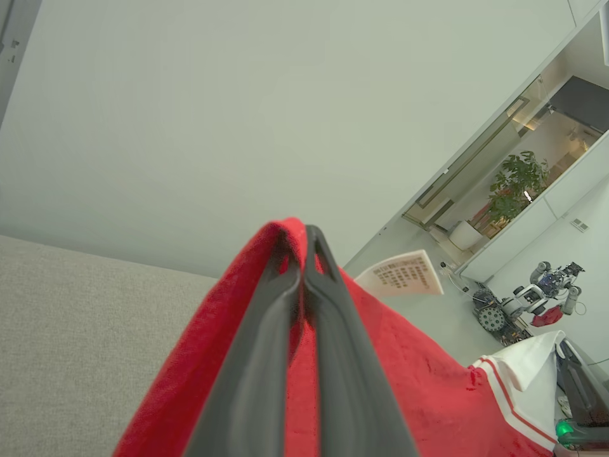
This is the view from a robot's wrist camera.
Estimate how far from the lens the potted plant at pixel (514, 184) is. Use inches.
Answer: ~150.4 in
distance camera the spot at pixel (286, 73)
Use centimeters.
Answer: ~56.9 cm
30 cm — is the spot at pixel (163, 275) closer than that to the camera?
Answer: No
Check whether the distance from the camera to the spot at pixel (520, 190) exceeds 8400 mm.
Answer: No
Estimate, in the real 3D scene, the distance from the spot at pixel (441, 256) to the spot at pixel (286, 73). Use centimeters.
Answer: ~355.5 cm
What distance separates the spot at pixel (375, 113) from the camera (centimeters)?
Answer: ~69.9 cm
